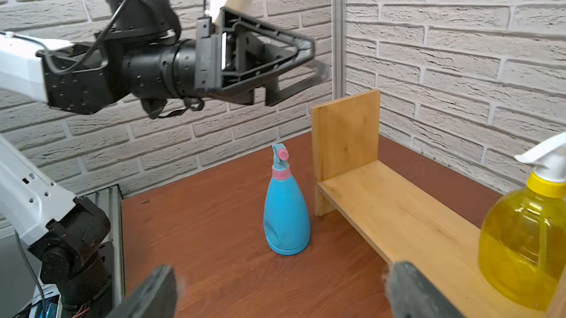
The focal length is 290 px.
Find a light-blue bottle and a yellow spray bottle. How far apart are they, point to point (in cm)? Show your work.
Light-blue bottle: at (287, 225), depth: about 48.4 cm
Yellow spray bottle: at (530, 229), depth: about 30.7 cm
Gap in the image plane: about 26.8 cm
Depth gap = 48.4 - 30.7 = 17.7 cm
Distance = sqrt(gap in the image plane^2 + depth gap^2) = sqrt(26.8^2 + 17.7^2) = 32.1 cm
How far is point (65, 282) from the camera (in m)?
0.412
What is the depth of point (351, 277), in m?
0.459
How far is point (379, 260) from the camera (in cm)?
48.2
